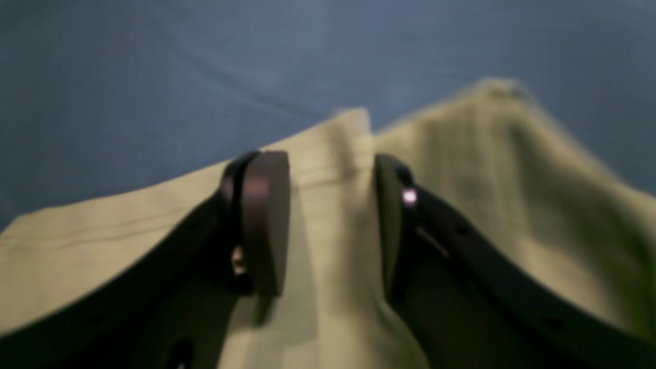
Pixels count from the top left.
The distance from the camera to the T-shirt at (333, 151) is 12.3 centimetres.
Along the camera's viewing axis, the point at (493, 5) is 11.4 centimetres out.
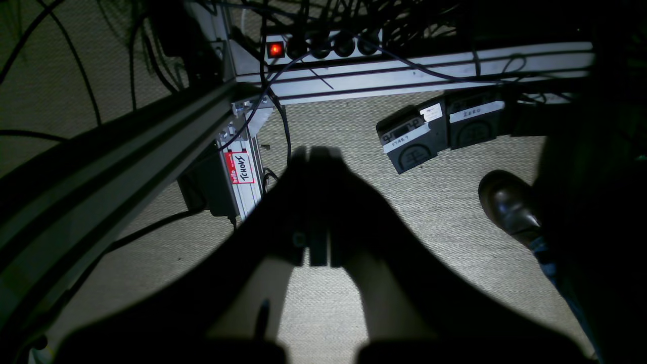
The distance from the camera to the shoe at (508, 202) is 64.1 centimetres.
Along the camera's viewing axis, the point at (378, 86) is 47.6 centimetres out.
